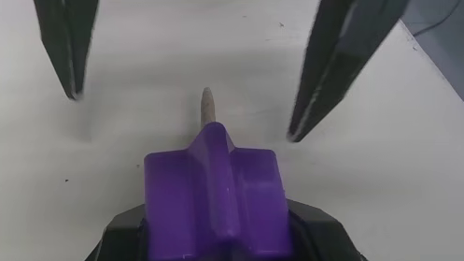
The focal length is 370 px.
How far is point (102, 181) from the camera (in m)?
0.12
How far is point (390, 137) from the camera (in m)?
0.12
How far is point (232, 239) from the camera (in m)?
0.07
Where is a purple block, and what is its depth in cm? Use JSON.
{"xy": [217, 210], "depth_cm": 7.2}
